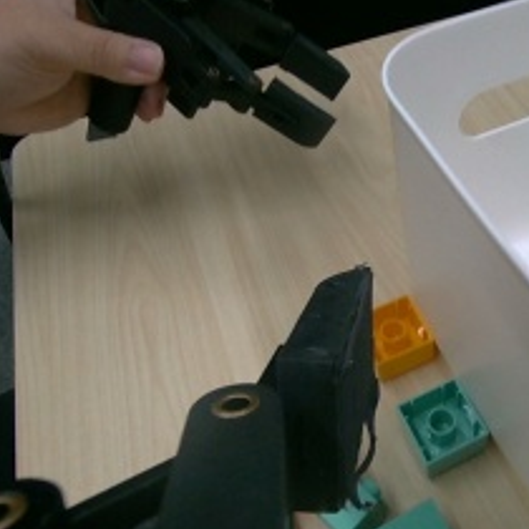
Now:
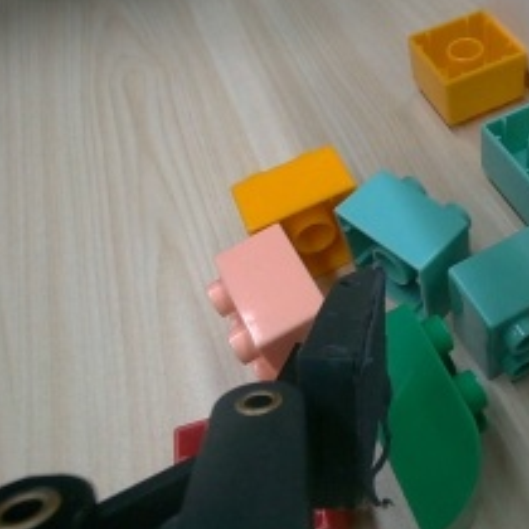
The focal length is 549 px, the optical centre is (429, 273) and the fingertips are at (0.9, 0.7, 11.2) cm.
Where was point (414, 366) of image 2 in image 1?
out of view
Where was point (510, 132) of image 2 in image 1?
[415, 411]
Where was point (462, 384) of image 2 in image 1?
out of view
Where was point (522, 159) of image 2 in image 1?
[421, 437]
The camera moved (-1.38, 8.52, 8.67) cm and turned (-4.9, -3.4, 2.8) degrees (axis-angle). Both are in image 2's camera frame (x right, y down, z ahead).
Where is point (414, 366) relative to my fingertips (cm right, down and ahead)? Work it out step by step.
Same point in image 1: out of view, so can't triangulate
Depth by eye ≈ 11.9 cm
Right of the camera = (x - centre x) * depth / focal length = (414 - 429) * 11.9 / 549 = -0.3 cm
Down from the camera = (y - centre y) * depth / focal length = (366 - 273) * 11.9 / 549 = 2.0 cm
Offset = (right, down, depth) - fingertips = (-0.3, 2.0, 11.9) - (0.9, 0.7, 11.2) = (-1.2, 1.3, 0.7) cm
Would the fingertips close on that exact spot? maybe
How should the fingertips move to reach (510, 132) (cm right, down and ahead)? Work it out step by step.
Same point in image 1: (415, 411)
Lens distortion: small
Corrected for the turn = (415, 411) rotated by (4.9, 3.4, -2.8) degrees = (453, 362)
Disparity in y = 362 - 132 = 230 px
Pixels from centre = 362 - 273 = 89 px
Depth = (focal length * move down - pixels from centre * move ahead) / disparity = (549 * 8.52 - 89 * 8.67) / 230 = (4677.48 - 771.63) / 230 = 3905.85 / 230 = 17.0 cm
Right of the camera = (x - centre x) * depth / focal length = (510 - 429) * 17.0 / 549 = 2.5 cm
Down from the camera = (y - centre y) * depth / focal length = (132 - 273) * 17.0 / 549 = -4.4 cm
Offset = (right, down, depth) - fingertips = (2.5, -4.4, 17.0) - (0.9, 0.7, 11.2) = (1.6, -5.1, 5.8) cm
Would the fingertips close on that exact spot? no
